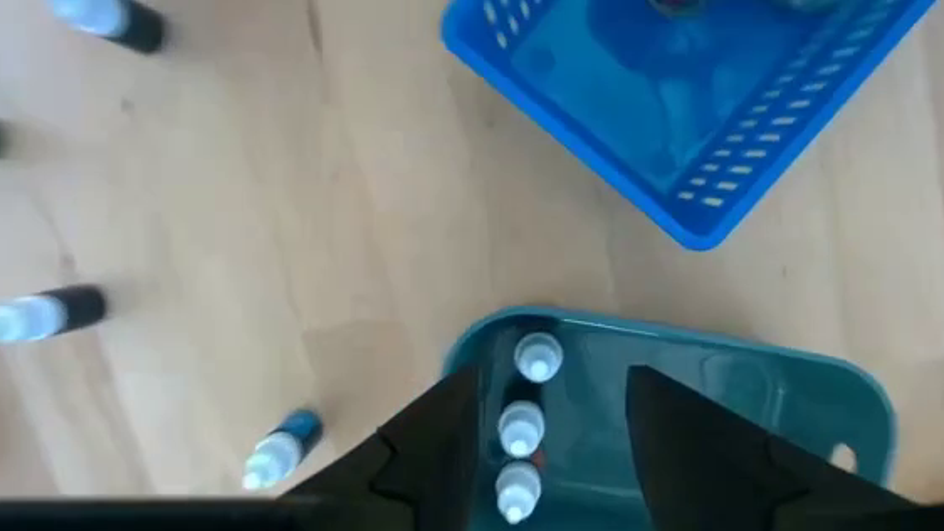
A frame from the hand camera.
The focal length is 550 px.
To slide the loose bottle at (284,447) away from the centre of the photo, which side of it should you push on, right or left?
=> right
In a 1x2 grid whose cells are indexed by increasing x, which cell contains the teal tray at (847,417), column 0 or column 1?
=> column 1
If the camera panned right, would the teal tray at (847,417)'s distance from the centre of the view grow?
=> no
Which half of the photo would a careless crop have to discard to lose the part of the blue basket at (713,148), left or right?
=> right
